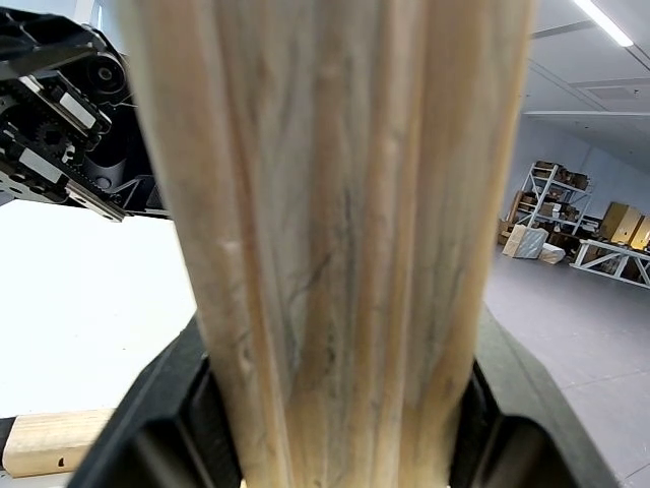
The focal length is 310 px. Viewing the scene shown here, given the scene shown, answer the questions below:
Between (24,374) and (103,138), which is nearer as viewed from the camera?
(103,138)

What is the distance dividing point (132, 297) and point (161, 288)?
41 mm

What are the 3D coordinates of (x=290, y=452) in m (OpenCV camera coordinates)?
(-0.010, 0.042, 0.067)

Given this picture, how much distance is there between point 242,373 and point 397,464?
38 millimetres

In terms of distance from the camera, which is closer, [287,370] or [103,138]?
[287,370]

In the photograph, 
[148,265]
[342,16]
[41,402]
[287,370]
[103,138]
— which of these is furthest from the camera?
[148,265]

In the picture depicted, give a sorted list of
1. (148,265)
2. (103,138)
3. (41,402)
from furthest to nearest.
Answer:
(148,265) → (41,402) → (103,138)

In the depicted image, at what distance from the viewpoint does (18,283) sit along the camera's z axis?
0.373m

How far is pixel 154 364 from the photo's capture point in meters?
0.063

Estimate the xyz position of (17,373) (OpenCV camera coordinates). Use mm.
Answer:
(-272, 97, 259)

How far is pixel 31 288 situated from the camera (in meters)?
0.371

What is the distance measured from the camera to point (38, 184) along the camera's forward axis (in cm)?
15.6

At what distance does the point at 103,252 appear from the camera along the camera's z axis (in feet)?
1.630

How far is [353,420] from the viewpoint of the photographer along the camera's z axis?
0.063 metres

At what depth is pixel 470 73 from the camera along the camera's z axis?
41 millimetres

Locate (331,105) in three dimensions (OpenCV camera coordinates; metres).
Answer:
(-0.001, -0.021, 0.042)

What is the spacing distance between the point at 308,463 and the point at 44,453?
0.745ft

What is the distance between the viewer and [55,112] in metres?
0.156

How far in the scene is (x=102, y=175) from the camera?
0.625 ft

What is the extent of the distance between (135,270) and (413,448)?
516 mm

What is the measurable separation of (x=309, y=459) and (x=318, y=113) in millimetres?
69

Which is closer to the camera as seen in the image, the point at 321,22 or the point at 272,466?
the point at 321,22

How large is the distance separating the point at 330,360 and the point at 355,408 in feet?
0.040
